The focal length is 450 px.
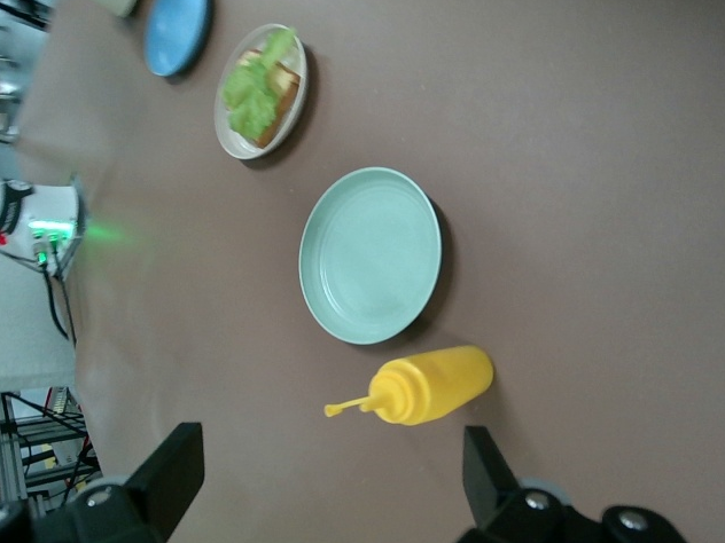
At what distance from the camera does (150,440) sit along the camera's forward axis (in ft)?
2.610

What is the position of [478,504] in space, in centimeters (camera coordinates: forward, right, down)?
(12.7, 3.4, 6.7)

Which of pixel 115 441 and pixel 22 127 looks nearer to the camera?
pixel 115 441

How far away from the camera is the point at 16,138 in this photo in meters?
1.508

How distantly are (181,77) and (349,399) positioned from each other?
699 mm

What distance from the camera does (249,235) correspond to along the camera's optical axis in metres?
0.673

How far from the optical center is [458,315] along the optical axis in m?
0.449

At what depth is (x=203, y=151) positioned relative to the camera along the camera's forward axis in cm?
77.5

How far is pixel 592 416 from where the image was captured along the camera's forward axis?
36.4cm

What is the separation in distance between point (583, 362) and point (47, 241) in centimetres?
117.8

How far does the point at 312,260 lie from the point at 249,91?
28.3cm

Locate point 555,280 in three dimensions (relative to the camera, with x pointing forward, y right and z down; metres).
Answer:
(0.393, 0.173, 0.008)

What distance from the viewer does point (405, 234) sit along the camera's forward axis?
49.1 centimetres

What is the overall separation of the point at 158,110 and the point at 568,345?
0.873m

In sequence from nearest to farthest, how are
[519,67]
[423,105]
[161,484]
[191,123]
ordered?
1. [161,484]
2. [519,67]
3. [423,105]
4. [191,123]

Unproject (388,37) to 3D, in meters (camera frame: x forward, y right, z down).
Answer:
(0.541, 0.032, -0.288)

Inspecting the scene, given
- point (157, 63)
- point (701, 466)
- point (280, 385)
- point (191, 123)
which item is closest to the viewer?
point (701, 466)

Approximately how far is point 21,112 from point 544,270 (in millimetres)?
1794

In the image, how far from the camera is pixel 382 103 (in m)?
0.536

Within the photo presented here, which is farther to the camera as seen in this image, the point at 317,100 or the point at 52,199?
the point at 52,199

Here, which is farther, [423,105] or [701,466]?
[423,105]

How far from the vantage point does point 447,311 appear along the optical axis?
1.499 feet

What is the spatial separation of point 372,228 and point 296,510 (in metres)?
0.370
